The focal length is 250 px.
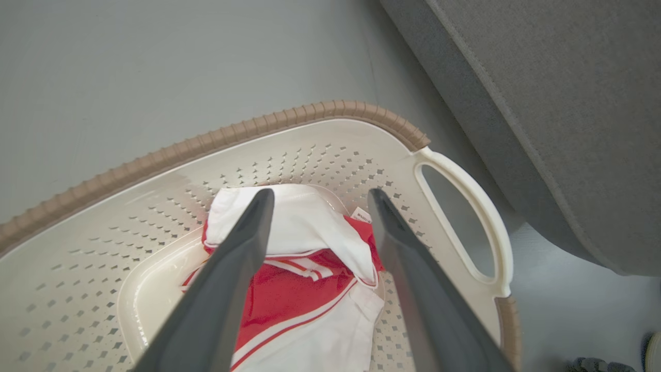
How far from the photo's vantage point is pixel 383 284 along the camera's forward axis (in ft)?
0.909

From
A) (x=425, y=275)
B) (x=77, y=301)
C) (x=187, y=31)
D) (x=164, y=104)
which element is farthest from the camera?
(x=187, y=31)

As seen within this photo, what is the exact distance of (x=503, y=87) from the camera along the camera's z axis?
0.806ft

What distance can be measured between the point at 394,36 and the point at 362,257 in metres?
0.366

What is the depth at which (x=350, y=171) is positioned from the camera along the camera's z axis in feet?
0.781

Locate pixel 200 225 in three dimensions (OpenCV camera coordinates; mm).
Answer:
(-128, 47, 246)

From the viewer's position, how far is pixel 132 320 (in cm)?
22.5

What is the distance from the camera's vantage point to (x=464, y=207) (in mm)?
365

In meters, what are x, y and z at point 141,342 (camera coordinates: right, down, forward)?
(-0.175, 0.153, 0.224)

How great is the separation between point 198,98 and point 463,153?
1.259 feet

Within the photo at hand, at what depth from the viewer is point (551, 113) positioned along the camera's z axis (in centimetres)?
22.0

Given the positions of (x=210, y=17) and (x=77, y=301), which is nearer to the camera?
(x=77, y=301)

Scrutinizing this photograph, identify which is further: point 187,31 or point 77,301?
point 187,31

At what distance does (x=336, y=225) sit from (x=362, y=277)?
0.048 metres

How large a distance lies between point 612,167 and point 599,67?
83 millimetres

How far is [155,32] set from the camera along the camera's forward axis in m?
0.313

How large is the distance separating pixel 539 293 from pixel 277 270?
393mm

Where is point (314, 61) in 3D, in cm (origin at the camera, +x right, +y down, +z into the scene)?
(-2.2, -16.7, 36.2)

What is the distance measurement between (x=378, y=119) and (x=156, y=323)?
279 mm

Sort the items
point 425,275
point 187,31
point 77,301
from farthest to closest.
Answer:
point 187,31 > point 77,301 > point 425,275

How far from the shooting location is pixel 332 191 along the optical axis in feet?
0.907

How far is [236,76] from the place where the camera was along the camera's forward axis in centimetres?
32.8

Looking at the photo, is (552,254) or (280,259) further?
(552,254)
